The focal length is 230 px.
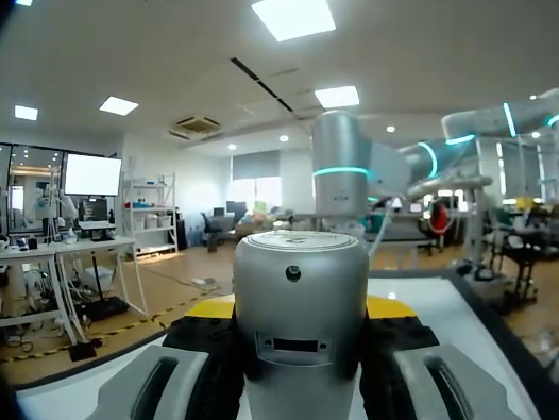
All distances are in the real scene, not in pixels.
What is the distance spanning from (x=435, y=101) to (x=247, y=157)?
4.558 metres

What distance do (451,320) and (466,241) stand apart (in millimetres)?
1940

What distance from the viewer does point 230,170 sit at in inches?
250.02

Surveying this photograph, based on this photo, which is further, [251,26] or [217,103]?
[217,103]

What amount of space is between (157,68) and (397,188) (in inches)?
112.93

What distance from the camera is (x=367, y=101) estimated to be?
3.105m

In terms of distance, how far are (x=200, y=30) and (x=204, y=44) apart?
0.746 ft

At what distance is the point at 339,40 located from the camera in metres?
1.747

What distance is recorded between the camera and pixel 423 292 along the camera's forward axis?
487 millimetres

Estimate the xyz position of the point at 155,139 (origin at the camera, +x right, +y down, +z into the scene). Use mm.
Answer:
(-2920, -1569, 4492)

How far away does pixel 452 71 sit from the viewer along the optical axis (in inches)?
70.75

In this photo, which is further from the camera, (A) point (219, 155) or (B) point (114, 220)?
(A) point (219, 155)

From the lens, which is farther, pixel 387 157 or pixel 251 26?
pixel 251 26

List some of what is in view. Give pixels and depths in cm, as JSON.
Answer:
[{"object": "probe", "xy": [300, 300], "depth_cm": 6.8}]

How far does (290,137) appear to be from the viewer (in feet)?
15.617

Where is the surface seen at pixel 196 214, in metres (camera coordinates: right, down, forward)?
(-2.176, 0.125, 5.592)

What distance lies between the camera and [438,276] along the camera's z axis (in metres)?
0.574

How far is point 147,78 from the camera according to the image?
2.161 metres
